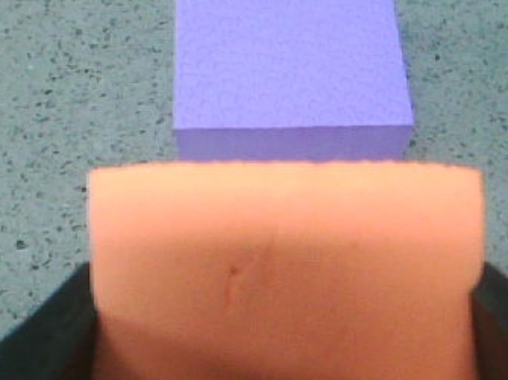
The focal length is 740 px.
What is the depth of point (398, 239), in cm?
10.3
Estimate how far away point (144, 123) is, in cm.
25.1
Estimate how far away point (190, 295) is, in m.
0.100
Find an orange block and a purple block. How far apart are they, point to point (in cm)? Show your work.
Orange block: pixel (285, 371), depth: about 9.9 cm
Purple block: pixel (288, 49), depth: about 19.6 cm
Difference in the image plane: about 5.5 cm
Depth difference = 19.6 - 9.9 = 9.7 cm
Total distance = sqrt(difference in the image plane^2 + depth difference^2) = sqrt(5.5^2 + 9.7^2) = 11.2 cm
